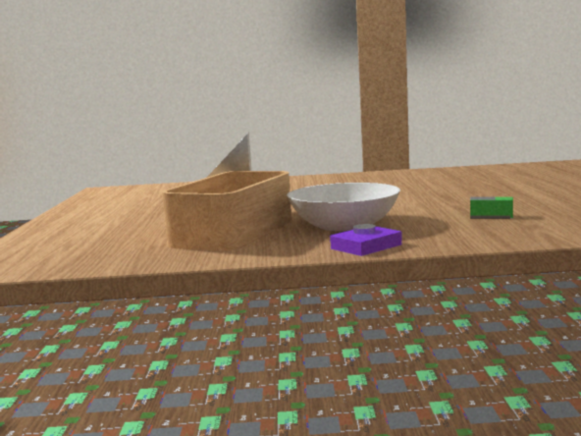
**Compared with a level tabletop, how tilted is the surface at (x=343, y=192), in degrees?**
Approx. 62 degrees.

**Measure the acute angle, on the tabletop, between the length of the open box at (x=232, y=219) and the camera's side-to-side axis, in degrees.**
Approx. 66 degrees.

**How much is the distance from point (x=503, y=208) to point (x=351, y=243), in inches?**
Approx. 11.2 in.

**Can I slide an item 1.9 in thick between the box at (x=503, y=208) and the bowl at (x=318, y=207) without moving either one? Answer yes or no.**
Yes.

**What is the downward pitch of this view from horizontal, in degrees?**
Approx. 12 degrees.

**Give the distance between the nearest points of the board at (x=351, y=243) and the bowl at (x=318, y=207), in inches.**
Approx. 1.0 in.

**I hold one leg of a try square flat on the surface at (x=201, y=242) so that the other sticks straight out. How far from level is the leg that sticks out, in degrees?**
Approx. 0 degrees.

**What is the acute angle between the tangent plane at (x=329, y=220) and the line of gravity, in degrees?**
Approx. 42 degrees.

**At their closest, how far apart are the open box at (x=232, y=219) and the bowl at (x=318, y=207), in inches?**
Approx. 0.3 in.

